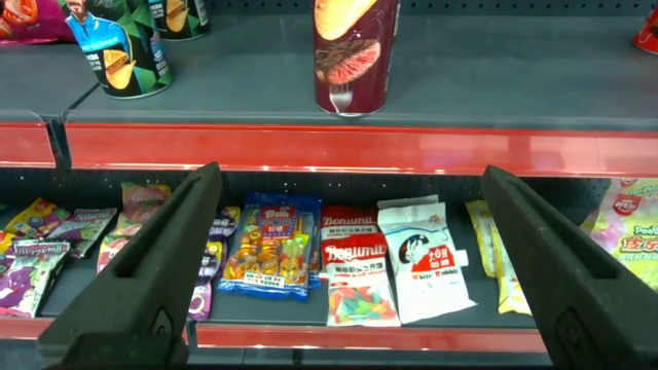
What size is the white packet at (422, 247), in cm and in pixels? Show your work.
True size ≈ 21.1 cm
Opposite edges: (413, 206), (438, 315)
Size in pixels = √((438 − 413)² + (315 − 206)²) = 112 px
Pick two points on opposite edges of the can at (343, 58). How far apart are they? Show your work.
True size ≈ 6.0 cm
Opposite edges: (315, 58), (390, 58)
Size in pixels = 390 − 315 = 75 px
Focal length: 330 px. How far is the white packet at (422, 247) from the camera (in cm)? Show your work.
Distance from the camera = focal length × true size / size in pixels = 330 × 21.1 / 112 = 62.2 cm
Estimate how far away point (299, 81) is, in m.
0.335
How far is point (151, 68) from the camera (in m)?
0.310
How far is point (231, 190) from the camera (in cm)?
76.1
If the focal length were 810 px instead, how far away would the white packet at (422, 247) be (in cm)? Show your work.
Distance from the camera = focal length × true size / size in pixels = 810 × 21.1 / 112 = 152.6 cm
